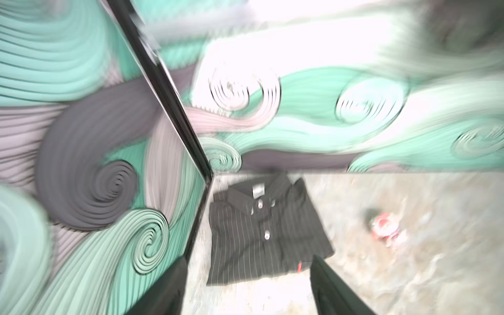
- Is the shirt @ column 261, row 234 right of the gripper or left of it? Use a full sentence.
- To bring the tool in line with the shirt @ column 261, row 234, nudge it right.
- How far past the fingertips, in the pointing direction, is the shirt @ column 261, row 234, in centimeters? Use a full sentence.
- Along where the gripper points, the separation between its tips and the shirt @ column 261, row 234 is 23.1 cm.
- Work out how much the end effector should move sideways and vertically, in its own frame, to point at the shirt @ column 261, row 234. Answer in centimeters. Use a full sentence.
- To center the shirt @ column 261, row 234 on the tool axis, the gripper moves 3.4 cm right and 23.5 cm down.
